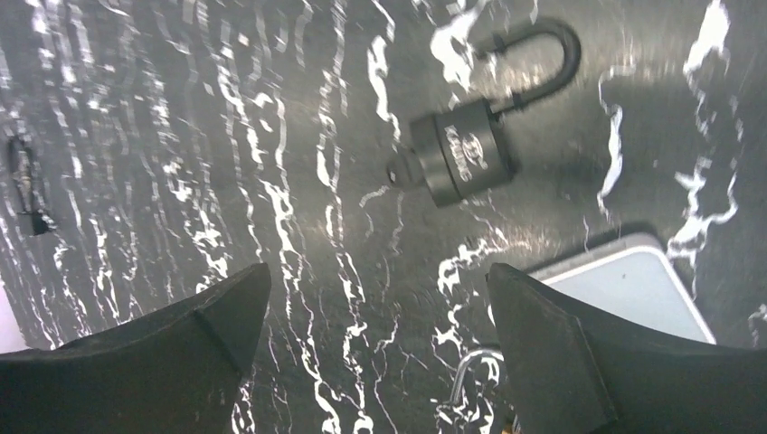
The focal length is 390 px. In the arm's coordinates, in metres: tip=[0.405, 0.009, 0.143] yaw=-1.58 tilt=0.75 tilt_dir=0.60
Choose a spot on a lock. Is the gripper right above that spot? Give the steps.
Lock: at (456, 160)
Spot straight below the gripper: (472, 201)
Error right in the image ≈ -0.003 m
Error up in the image ≈ 0.030 m
Image right, in the arm's axes = (cos(yaw), sin(yaw)) = (cos(-1.58), sin(-1.58)) = (-0.009, -1.000)
Image up, in the arm's axes = (-sin(yaw), cos(yaw)) = (1.000, -0.009)
Move = error right * image right + error up * image up = -0.003 * (-0.009, -1.000) + 0.030 * (1.000, -0.009) = (0.030, 0.003) m
New position = tip + move = (0.405, 0.009) + (0.030, 0.003) = (0.435, 0.012) m
Distance to move = sqrt(0.030^2 + 0.003^2) = 0.030 m
Lined up (within 0.02 m)? 0.030 >= 0.02, so no
